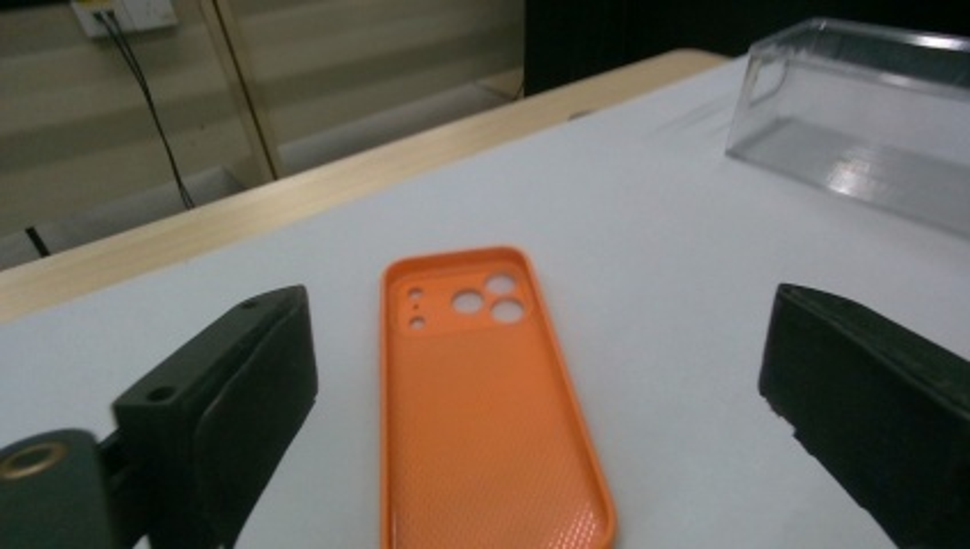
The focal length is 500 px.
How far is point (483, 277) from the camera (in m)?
0.258
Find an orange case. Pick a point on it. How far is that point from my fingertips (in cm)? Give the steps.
Where the fingertips would meet: at (528, 307), depth ≈ 11.4 cm
Orange case: at (493, 483), depth ≈ 17.6 cm
Ahead = object depth − fingertip depth = 17.6 − 11.4 = 6.2 cm
Right of the fingertips ≈ -0.7 cm
Down from the fingertips ≈ 6.7 cm
Total distance = √(ahead² + right² + down²) = √(6.2² + (-0.7)² + 6.7²) = 9.2 cm
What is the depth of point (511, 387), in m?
0.208
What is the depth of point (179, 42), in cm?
112.8
